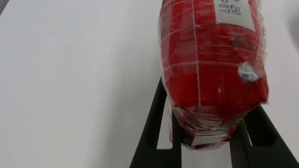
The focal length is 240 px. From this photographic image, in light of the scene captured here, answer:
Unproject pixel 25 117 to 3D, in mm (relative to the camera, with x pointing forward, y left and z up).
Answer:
(253, 120, -33)

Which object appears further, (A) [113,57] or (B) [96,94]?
(A) [113,57]

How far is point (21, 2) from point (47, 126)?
0.22m

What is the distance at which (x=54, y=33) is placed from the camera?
1.044 feet

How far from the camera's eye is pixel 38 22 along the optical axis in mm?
335

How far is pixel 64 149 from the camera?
0.742ft

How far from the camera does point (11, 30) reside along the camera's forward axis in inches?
13.15

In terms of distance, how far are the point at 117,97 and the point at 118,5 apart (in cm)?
14.7

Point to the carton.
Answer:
(212, 49)

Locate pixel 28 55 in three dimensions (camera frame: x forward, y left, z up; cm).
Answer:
(30.2, 14.0, 3.3)

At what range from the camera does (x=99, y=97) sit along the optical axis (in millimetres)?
252

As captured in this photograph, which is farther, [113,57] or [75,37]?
[75,37]

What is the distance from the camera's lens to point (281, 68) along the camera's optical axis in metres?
0.24

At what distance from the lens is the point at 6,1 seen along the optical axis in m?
0.41

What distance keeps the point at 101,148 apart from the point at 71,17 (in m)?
0.19

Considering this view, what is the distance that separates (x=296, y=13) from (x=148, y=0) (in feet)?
0.64

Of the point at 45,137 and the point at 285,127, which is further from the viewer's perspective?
the point at 45,137

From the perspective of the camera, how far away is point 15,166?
8.87 inches
